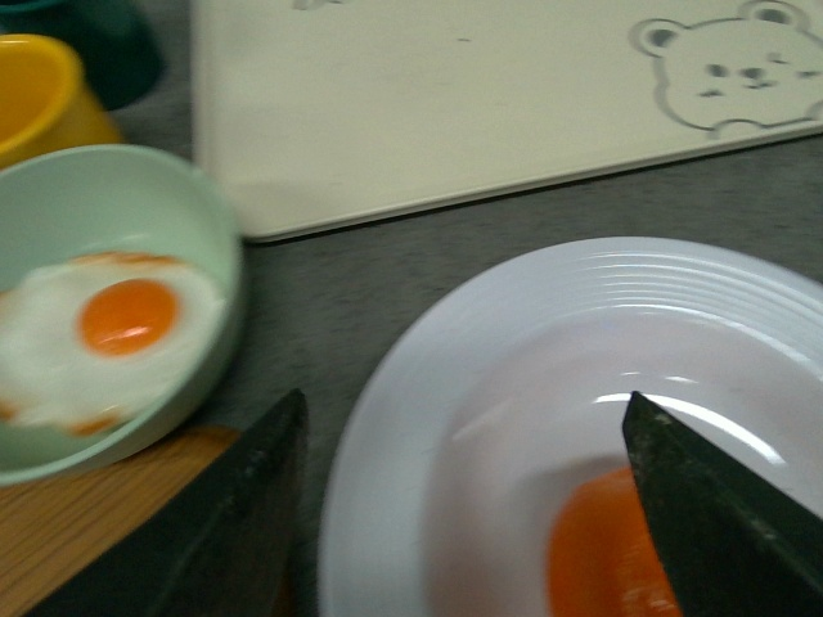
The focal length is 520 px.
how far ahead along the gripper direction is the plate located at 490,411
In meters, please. approx. 0.068 m
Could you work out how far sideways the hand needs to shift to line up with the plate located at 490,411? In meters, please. 0.019 m to the right
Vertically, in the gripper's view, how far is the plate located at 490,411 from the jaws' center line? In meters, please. 0.059 m down
